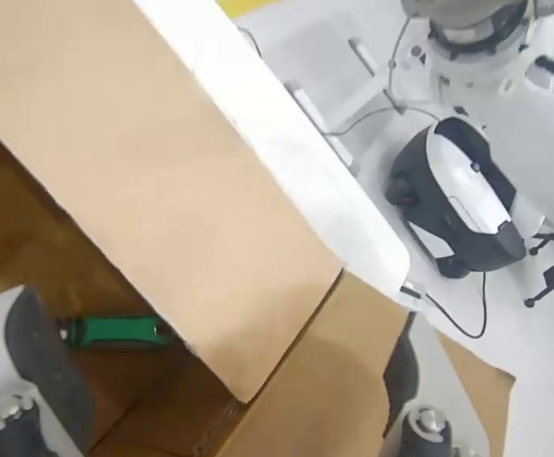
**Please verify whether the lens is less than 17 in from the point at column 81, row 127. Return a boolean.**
True

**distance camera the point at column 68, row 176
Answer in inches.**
Around 6.3 in.

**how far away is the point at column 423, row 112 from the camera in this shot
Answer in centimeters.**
About 237.5 cm.

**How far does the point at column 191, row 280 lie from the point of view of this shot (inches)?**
Close to 7.0 in.

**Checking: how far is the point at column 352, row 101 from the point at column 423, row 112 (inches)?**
Just about 37.2 in.

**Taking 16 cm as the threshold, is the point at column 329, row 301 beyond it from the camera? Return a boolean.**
True

